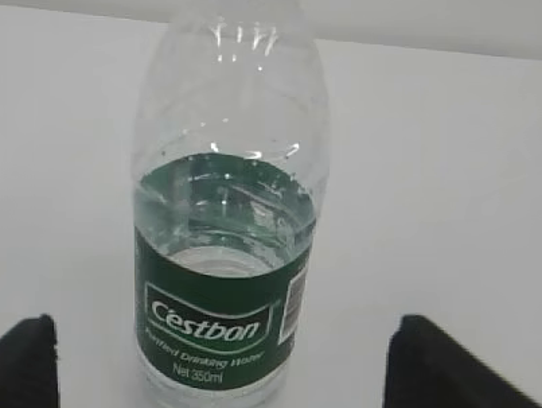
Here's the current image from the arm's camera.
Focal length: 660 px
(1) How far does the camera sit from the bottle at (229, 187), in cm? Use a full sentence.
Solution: The bottle at (229, 187) appears at a camera distance of 18 cm.
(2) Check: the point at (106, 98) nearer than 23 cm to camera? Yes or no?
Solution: no
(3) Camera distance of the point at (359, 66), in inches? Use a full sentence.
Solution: From the viewpoint of this photo, the point at (359, 66) is 18 in away.
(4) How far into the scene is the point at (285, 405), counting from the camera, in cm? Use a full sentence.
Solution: Along the camera's viewing axis, the point at (285, 405) is 25 cm out.
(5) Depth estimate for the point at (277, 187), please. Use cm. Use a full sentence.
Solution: From the viewpoint of this photo, the point at (277, 187) is 18 cm away.
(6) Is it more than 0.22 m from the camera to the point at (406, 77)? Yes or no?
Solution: yes
